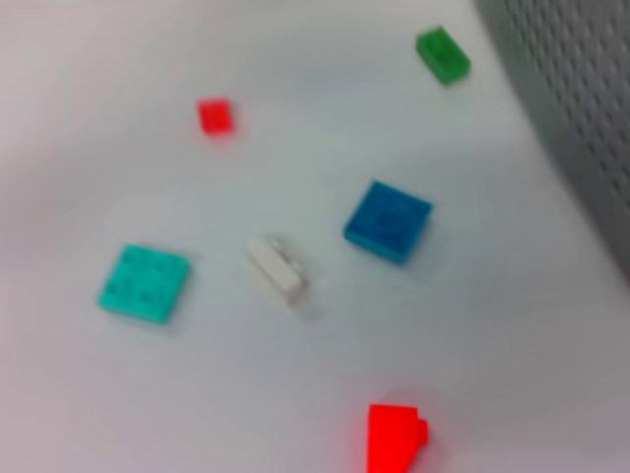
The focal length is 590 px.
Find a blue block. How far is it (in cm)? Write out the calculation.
Position in the image: (390, 219)
Opposite edges: (358, 207), (418, 236)
Size in the image = √((418 − 358)² + (236 − 207)²) = 67 px
Actual size ≈ 3.0 cm
Depth = focal length × actual size ÷ size in the image = 590 × 3.0 ÷ 67 = 26.4 cm
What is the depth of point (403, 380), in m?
0.24
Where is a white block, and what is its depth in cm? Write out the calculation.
Position in the image: (272, 261)
Opposite edges: (254, 238), (300, 293)
Size in the image = √((300 − 254)² + (293 − 238)²) = 72 px
Actual size ≈ 3.4 cm
Depth = focal length × actual size ÷ size in the image = 590 × 3.4 ÷ 72 = 27.9 cm
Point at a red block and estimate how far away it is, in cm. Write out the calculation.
Position in the image: (397, 434)
Opposite edges: (369, 438), (428, 440)
Size in the image = √((428 − 369)² + (440 − 438)²) = 59 px
Actual size ≈ 2.2 cm
Depth = focal length × actual size ÷ size in the image = 590 × 2.2 ÷ 59 = 22.0 cm
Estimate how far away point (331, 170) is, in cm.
29.6
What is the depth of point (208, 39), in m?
0.34
